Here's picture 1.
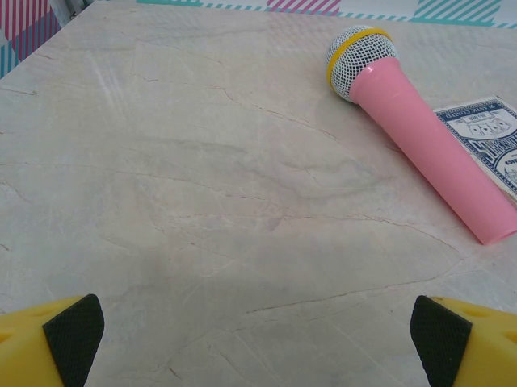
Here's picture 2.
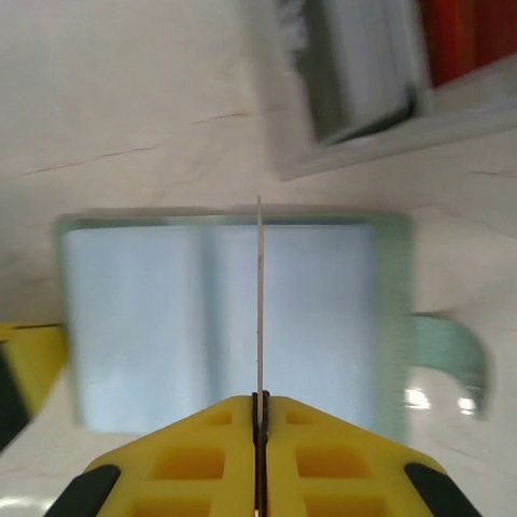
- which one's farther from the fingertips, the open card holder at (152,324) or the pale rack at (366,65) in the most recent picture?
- The open card holder
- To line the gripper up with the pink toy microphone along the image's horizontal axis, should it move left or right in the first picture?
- Right
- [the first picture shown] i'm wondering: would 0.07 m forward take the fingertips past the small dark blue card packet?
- Nope
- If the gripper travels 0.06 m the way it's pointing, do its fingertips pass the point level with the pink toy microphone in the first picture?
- Nope
